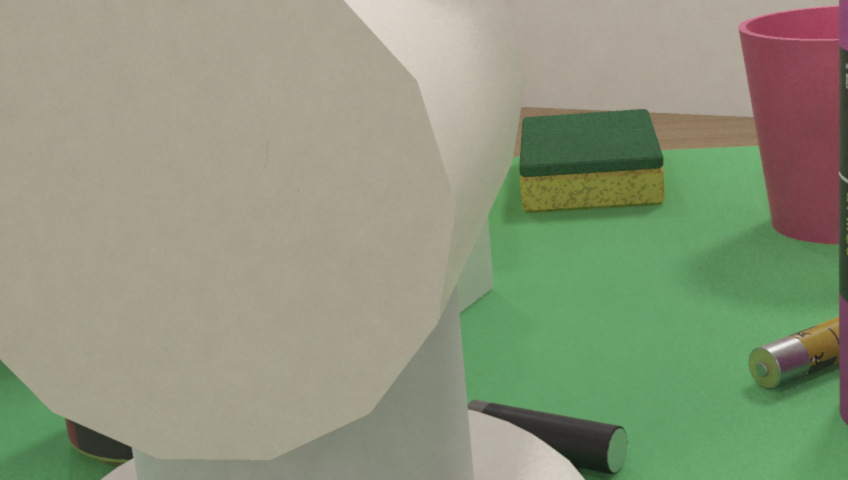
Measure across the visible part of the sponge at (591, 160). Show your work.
True span: about 6.7 cm
Edges: (519, 165), (662, 156)
Span in the image = sqrt((662 - 519)^2 + (165 - 156)^2) = 143 px
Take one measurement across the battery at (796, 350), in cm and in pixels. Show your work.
True span: about 1.4 cm
Edges: (791, 335), (806, 375)
Span in the image = sqrt((806 - 791)^2 + (375 - 335)^2) = 43 px
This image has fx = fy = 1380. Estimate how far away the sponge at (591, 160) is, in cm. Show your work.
Distance from the camera = focal length * true span / span in the image = 1380 * 6.7 / 143 = 64.7 cm
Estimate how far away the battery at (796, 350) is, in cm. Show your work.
Distance from the camera = focal length * true span / span in the image = 1380 * 1.4 / 43 = 44.9 cm
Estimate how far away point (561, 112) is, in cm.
434.3
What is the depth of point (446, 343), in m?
0.30
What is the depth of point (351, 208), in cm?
24.2
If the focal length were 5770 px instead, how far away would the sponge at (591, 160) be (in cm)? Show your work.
Distance from the camera = focal length * true span / span in the image = 5770 * 6.7 / 143 = 270.3 cm
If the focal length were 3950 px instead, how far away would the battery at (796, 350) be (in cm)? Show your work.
Distance from the camera = focal length * true span / span in the image = 3950 * 1.4 / 43 = 128.6 cm
